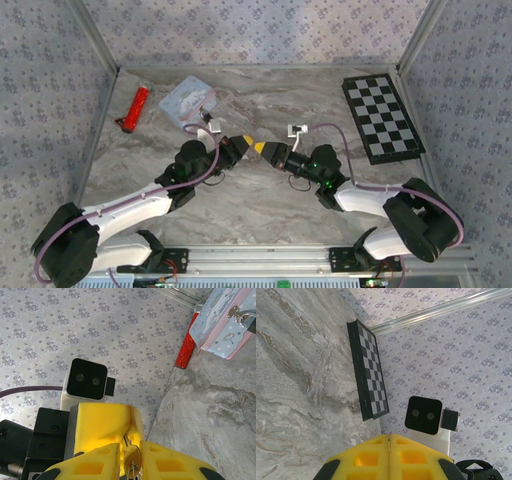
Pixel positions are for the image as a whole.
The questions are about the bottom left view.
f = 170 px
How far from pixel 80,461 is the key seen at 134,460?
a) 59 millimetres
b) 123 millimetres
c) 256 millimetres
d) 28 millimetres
d
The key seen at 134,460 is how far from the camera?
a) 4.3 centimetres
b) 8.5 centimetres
b
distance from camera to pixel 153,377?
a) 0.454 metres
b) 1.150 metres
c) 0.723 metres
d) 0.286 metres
c
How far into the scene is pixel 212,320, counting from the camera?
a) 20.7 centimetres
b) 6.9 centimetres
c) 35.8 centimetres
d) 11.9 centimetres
c
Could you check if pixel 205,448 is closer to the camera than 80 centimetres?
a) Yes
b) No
a
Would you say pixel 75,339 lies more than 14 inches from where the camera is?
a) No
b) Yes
b
